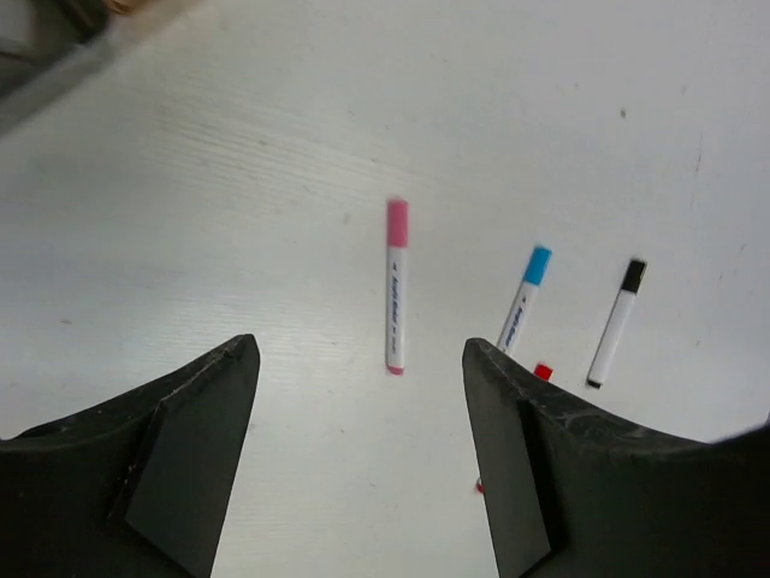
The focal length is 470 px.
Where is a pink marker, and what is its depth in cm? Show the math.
Pixel: (397, 205)
Endpoints: (396, 373), (398, 199)
Size in the image = sqrt((398 - 396)^2 + (373 - 199)^2) = 174 px
Physical size: about 12.5 cm
Distance from the camera = focal length * physical size / size in the image = 470 * 12.5 / 174 = 33.8 cm
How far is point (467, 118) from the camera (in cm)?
32.6
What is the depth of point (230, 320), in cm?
29.1
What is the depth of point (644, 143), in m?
0.399
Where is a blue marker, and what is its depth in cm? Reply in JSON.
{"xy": [542, 255], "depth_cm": 37.2}
